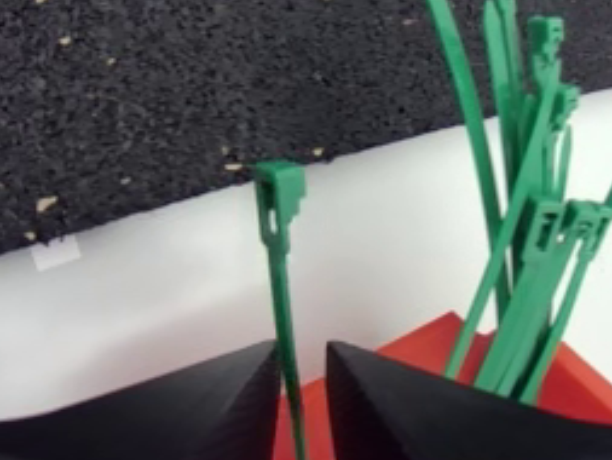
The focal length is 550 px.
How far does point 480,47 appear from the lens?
201 millimetres

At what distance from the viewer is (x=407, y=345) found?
0.144m

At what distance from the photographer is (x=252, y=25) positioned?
0.164 meters

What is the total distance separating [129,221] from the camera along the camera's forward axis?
0.165m

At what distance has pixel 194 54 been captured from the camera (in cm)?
15.8

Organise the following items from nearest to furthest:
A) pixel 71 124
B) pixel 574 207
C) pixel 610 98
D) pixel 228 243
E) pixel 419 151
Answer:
pixel 574 207 < pixel 71 124 < pixel 228 243 < pixel 419 151 < pixel 610 98

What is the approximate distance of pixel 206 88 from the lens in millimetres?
160

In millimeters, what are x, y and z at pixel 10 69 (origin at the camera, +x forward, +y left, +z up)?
(136, 84, 45)

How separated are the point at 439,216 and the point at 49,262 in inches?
5.61

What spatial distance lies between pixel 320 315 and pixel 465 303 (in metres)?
0.067

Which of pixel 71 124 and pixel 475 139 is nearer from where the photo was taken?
pixel 475 139

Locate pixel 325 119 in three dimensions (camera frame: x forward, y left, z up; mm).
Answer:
(176, -6, 36)

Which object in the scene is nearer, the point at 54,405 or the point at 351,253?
the point at 54,405

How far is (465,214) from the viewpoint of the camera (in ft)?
0.710

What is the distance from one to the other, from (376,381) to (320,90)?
4.77 inches

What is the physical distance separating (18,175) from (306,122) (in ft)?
0.295

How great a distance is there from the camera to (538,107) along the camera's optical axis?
0.352 feet
